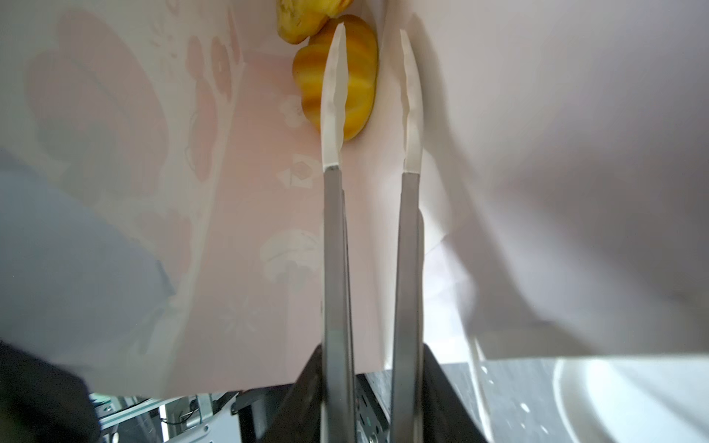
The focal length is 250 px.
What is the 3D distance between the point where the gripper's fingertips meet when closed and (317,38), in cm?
18.7

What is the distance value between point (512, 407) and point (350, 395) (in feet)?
0.45

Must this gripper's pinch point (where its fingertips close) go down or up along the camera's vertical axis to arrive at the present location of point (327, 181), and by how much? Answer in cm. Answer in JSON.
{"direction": "up", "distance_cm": 6.2}

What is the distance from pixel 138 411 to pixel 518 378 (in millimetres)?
186

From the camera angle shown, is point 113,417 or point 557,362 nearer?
point 113,417

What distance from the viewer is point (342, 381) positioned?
0.242 feet

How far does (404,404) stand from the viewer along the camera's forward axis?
0.07 meters

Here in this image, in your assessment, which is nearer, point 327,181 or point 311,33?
point 327,181

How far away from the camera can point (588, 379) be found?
0.11 m

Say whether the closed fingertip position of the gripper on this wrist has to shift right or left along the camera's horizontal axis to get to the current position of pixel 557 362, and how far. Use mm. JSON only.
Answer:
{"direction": "right", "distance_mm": 87}

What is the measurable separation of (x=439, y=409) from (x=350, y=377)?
0.086 feet

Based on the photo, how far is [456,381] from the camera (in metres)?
0.19

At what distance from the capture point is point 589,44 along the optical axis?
62 millimetres

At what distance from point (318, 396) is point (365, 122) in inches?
6.62

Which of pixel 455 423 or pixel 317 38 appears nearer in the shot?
pixel 455 423

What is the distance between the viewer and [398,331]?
0.08 meters

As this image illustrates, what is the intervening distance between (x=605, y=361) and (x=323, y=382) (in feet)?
0.39

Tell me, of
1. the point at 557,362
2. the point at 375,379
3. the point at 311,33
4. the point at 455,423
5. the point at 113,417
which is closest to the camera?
the point at 455,423

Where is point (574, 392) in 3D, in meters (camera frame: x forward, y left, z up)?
(0.114, -0.093, -0.077)

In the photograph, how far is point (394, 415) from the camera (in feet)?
0.24

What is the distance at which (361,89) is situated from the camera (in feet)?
0.57

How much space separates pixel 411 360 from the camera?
76 mm

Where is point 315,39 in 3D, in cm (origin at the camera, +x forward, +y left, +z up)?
(17.4, 3.9, 11.5)

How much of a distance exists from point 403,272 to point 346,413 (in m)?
0.04

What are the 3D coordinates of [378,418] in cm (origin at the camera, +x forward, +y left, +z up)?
(31.6, -0.9, -24.4)

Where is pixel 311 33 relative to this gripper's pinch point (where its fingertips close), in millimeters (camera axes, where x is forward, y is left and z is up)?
(74, 40, 166)

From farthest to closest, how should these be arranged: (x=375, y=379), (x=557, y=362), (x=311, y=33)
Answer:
(x=375, y=379) → (x=311, y=33) → (x=557, y=362)
